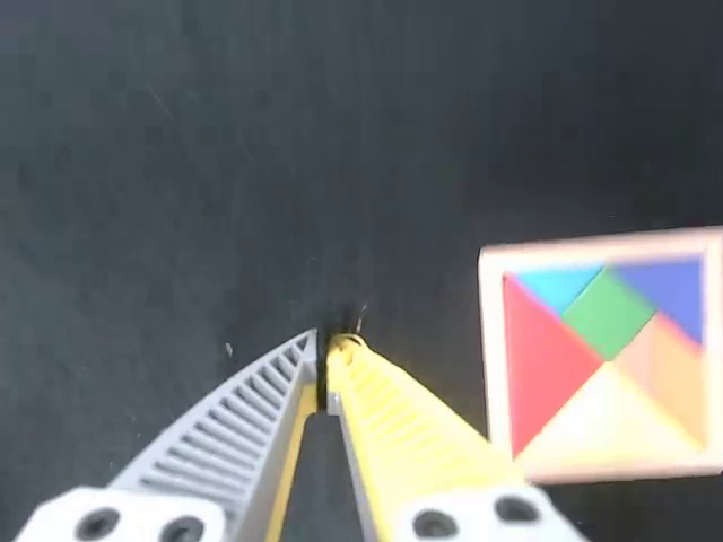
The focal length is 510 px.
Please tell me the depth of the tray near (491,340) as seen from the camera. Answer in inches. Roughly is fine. roughly 11 inches
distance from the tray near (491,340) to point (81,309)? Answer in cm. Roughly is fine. roughly 22 centimetres
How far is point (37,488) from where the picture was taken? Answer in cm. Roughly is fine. roughly 29 centimetres
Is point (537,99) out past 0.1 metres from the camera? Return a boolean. true
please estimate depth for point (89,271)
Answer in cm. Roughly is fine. roughly 28 centimetres
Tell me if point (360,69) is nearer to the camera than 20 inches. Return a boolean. true
